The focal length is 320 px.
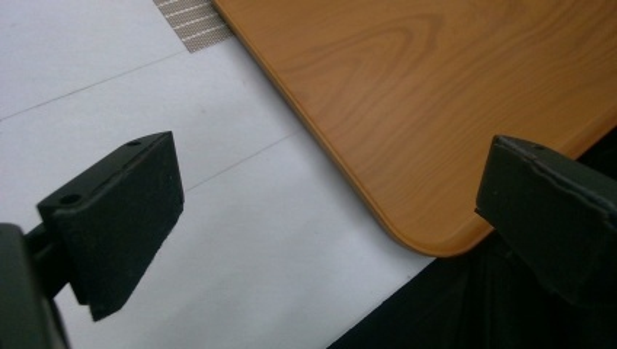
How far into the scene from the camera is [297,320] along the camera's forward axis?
154 mm

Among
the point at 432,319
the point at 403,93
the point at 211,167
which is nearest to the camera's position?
the point at 432,319

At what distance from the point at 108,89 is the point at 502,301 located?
0.844 feet

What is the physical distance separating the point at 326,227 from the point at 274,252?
32mm

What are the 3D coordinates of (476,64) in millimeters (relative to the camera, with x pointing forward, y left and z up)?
(235, -126, 82)

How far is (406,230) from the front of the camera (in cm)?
17.6

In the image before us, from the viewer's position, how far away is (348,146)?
193 mm

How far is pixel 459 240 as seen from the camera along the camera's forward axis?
6.87 inches

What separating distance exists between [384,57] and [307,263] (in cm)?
15.5

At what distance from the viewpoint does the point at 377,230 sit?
178 millimetres

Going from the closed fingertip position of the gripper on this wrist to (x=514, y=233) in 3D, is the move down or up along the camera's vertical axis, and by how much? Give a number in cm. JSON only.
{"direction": "down", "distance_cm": 1.9}

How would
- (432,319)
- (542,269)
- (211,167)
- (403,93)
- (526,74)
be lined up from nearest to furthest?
(542,269), (432,319), (211,167), (403,93), (526,74)

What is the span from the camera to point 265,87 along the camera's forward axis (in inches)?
8.24

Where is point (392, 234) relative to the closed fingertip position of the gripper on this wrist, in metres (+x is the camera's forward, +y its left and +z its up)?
(0.062, -0.040, -0.037)

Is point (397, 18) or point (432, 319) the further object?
point (397, 18)

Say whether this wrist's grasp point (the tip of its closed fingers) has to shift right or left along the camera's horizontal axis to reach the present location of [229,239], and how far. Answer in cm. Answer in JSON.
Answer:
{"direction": "left", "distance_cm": 4.6}

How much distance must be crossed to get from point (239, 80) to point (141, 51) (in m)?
0.068

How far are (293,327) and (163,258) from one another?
73 millimetres

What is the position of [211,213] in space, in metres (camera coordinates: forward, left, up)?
(0.170, 0.052, -0.021)

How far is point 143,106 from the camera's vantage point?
191mm

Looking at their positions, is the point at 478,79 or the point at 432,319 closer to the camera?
the point at 432,319

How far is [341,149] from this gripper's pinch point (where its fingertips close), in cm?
8.6

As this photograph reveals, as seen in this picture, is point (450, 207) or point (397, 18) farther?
point (397, 18)

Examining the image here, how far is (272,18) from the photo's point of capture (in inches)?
9.02

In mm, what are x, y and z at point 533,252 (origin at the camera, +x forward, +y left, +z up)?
(71, -51, -18)

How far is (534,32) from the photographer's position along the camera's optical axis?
25.8 centimetres

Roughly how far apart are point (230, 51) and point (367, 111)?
0.103m
